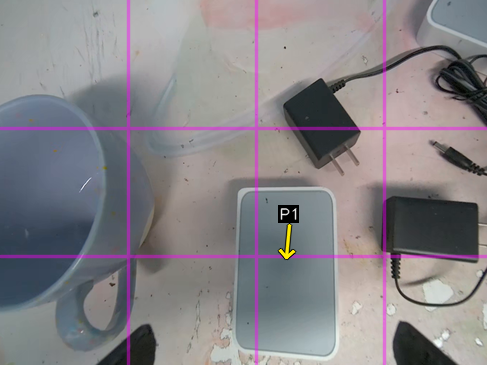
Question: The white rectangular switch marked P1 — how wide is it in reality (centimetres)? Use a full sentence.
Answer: The true width of the white rectangular switch marked P1 is 7.0 centimeters.

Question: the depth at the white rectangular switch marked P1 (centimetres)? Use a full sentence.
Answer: In this image, the depth of the white rectangular switch marked P1 is roughly 16.6 centimeters.

